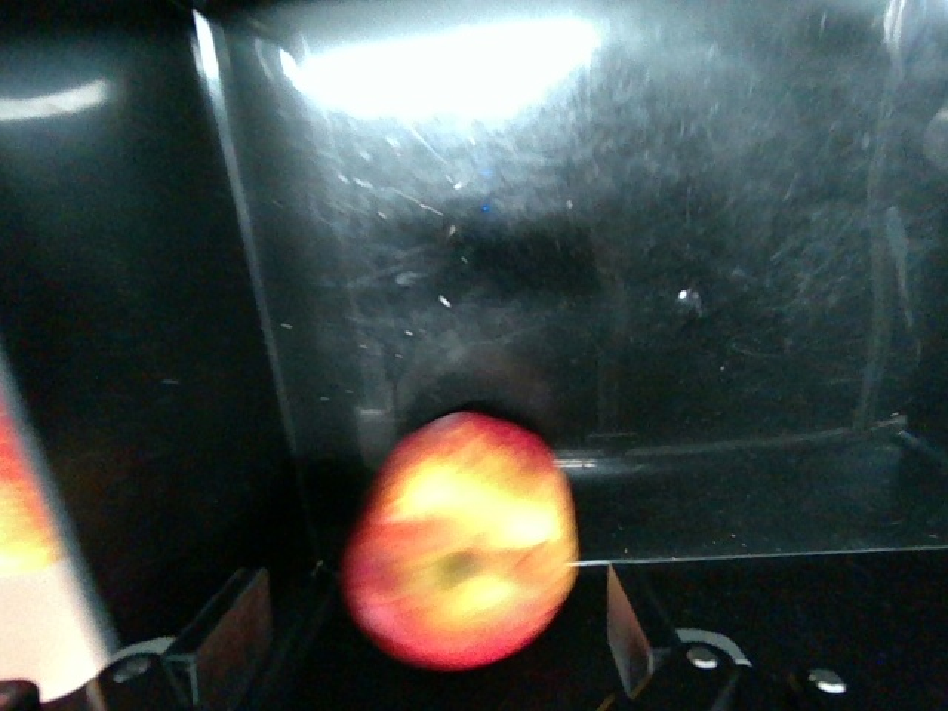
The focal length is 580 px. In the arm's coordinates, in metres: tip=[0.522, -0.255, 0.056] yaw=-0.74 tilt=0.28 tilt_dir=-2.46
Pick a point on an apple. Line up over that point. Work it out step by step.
Apple: pixel (462, 538)
Where the gripper would land: (445, 556)
Gap right in the picture ≈ 0.005 m
Gap up in the picture ≈ 0.005 m
Picture right, in the arm's axes = (cos(yaw), sin(yaw)) = (cos(-0.74), sin(-0.74)) = (0.738, -0.674)
Picture up, in the arm's axes = (-sin(yaw), cos(yaw)) = (0.674, 0.738)
Move = gap right * picture right + gap up * picture up = 0.005 * (0.738, -0.674) + 0.005 * (0.674, 0.738) = (0.007, 0.000) m
New position = tip + move = (0.522, -0.255) + (0.007, 0.000) = (0.529, -0.255) m
Distance to move = sqrt(0.007^2 + 0.000^2) = 0.007 m
Lined up before moving (within 0.02 m)? 0.007 < 0.02, so yes
